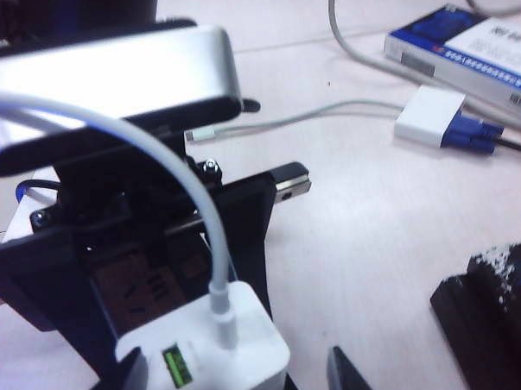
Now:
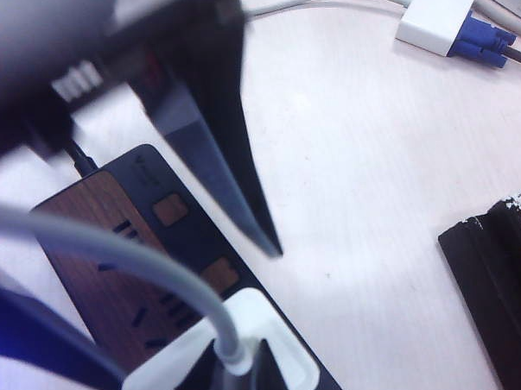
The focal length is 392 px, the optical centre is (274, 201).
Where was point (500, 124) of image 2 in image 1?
[493, 201]
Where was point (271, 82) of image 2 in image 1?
hidden
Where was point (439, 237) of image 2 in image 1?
[431, 300]
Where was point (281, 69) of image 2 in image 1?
hidden
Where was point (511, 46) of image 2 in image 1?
[501, 135]
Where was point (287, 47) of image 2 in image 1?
[303, 148]
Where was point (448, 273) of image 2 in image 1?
[442, 336]
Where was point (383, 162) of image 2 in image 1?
[380, 235]
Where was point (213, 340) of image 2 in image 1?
moved
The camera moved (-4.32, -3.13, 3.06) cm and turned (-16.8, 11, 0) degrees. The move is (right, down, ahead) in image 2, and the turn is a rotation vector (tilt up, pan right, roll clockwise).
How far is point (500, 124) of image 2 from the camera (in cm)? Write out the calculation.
Match in image 1: (493, 201)
Lens distortion: small
With the camera's turn undone = (493, 201) rotated by (16.8, -11, 0) degrees = (409, 87)
Disparity in x = 409 − 500 = -91 px
Pixels from centre = 409 − 274 = 135 px
Depth = (focal length × move right − pixels from centre × move ahead) / disparity = (392 × (-4.32) − 135 × 3.06) / (-91) = (-1693.44 − 413.1) / (-91) = -2106.54 / (-91) = 23.1 cm
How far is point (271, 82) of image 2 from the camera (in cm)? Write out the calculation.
Match in image 1: hidden, so can't triangulate
Depth ≈ 24.7 cm
